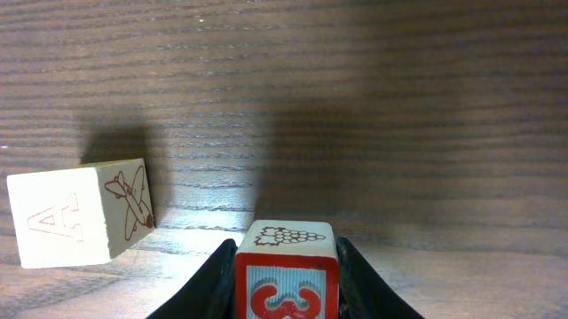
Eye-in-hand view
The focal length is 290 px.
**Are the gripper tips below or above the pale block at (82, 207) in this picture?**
In the picture, the gripper tips are below the pale block at (82, 207).

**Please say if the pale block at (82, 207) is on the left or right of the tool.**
Hmm, left.

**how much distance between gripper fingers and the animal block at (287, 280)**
I estimate 0.022 metres.

